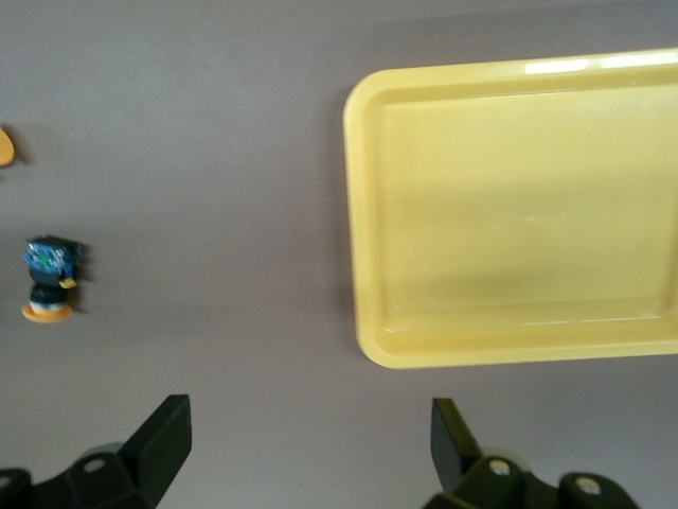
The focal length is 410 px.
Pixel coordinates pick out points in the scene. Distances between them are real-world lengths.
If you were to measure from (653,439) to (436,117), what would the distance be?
0.420m

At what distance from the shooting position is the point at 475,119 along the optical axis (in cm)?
35.5

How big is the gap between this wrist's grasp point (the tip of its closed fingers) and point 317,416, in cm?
30.5

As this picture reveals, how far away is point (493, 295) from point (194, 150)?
1.027ft

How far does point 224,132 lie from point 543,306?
0.347 metres

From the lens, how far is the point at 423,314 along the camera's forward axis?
0.408 meters

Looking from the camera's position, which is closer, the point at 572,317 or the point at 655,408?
the point at 572,317

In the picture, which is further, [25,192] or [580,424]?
[580,424]

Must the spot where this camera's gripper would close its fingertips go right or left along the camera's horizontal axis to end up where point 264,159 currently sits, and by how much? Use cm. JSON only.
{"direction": "left", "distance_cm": 5.9}

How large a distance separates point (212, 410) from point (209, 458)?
0.214ft

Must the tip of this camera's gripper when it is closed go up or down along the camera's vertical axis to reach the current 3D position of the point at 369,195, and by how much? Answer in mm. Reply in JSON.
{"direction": "up", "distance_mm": 112}

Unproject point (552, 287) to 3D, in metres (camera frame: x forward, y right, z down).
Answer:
(0.397, 0.205, 0.031)

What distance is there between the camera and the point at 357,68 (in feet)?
1.135

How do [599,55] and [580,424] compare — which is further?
[580,424]

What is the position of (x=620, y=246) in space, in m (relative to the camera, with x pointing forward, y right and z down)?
(0.384, 0.263, -0.009)

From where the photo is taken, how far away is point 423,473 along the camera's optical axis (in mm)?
463

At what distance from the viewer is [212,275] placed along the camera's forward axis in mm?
402

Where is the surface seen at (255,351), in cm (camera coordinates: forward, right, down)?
(42.5, -8.9, 9.9)

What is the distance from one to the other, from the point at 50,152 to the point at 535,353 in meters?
0.491

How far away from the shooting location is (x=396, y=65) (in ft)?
1.131

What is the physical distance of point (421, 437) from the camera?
0.450 meters

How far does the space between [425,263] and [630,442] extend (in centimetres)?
31.3

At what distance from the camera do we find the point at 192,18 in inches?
13.31

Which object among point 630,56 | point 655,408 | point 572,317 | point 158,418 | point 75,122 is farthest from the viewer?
point 655,408

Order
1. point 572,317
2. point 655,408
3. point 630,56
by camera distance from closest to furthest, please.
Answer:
point 630,56
point 572,317
point 655,408

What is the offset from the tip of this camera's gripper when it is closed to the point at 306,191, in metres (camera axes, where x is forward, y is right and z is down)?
(0.213, -0.021, -0.119)

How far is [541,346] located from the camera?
0.391 metres
